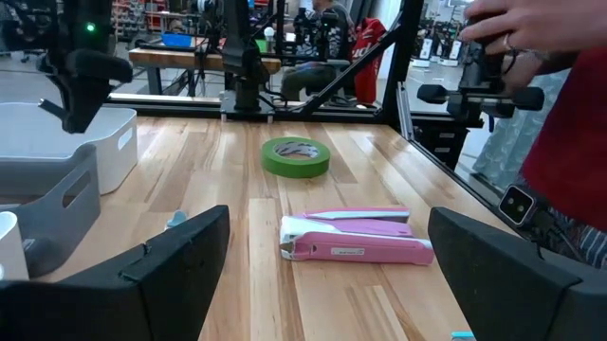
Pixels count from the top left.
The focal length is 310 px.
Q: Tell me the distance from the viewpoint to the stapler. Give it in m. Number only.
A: 0.332
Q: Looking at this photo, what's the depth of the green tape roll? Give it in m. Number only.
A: 0.562
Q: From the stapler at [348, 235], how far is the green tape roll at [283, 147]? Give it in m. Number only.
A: 0.271
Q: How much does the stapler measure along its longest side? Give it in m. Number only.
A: 0.152
